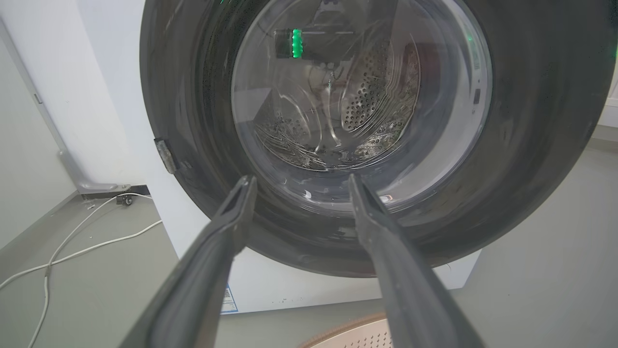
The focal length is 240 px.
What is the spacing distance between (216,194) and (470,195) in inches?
15.11

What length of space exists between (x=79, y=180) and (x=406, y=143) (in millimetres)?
1274

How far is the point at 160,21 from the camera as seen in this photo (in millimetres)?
241

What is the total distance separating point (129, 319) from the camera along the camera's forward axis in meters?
0.560

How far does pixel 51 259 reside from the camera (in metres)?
0.742

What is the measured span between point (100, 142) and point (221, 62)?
96.8cm

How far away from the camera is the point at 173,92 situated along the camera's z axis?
0.275 meters

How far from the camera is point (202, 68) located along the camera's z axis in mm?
276

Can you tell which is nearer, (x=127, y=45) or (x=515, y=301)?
(x=127, y=45)

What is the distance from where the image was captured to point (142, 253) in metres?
0.754

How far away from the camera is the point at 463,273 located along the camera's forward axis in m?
0.531

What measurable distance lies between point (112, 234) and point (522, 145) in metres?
1.163

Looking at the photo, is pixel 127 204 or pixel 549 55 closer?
pixel 549 55

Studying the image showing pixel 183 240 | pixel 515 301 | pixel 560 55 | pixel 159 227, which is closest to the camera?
pixel 560 55

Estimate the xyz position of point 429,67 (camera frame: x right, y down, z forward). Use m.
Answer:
(0.176, -0.146, 0.337)

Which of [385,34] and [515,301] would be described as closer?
[385,34]

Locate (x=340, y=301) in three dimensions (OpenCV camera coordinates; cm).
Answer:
(7.6, 30.6, 54.3)

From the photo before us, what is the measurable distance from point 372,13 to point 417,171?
250 millimetres

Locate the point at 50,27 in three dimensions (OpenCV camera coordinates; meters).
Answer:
(-0.843, -0.467, 0.719)

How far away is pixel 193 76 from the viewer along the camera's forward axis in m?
0.276

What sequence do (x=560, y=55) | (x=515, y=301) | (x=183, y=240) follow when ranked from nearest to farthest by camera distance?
(x=560, y=55), (x=183, y=240), (x=515, y=301)

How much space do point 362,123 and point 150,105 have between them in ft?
0.983

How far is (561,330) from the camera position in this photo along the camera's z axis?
18.52 inches
